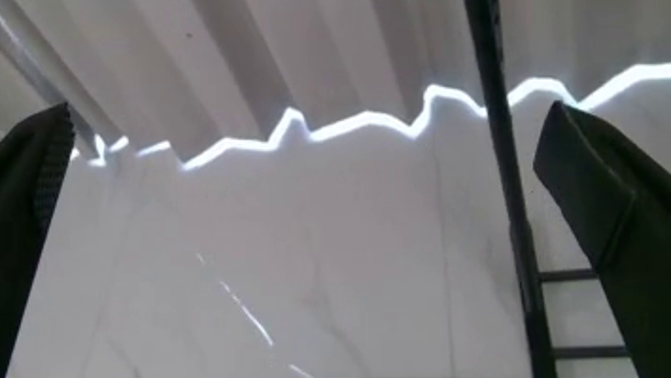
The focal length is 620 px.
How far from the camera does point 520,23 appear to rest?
1230 millimetres

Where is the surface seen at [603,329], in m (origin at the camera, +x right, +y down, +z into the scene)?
(0.441, 0.232, 1.102)

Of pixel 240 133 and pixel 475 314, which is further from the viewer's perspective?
pixel 240 133

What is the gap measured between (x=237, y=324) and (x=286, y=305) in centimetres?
10.9

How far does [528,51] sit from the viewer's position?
1.28m

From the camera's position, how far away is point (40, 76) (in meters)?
1.45

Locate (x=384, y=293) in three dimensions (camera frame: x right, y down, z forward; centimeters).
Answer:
(9.3, 20.3, 123.8)

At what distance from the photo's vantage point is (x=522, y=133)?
1.34 metres

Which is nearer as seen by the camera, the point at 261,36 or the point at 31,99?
the point at 261,36

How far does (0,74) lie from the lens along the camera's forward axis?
4.708 ft

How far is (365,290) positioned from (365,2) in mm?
560

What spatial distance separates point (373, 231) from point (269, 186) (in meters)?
0.29

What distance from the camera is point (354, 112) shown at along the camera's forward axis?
55.58 inches

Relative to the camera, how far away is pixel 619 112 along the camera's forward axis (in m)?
1.31

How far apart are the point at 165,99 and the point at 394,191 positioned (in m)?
0.55

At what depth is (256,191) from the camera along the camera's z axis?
1.46 m

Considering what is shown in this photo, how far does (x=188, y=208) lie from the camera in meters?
1.48

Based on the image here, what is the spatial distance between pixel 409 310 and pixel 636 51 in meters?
0.68

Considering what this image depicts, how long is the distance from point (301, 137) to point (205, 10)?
41.7 centimetres

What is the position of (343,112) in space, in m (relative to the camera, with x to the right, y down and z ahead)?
(0.016, -0.174, 1.409)
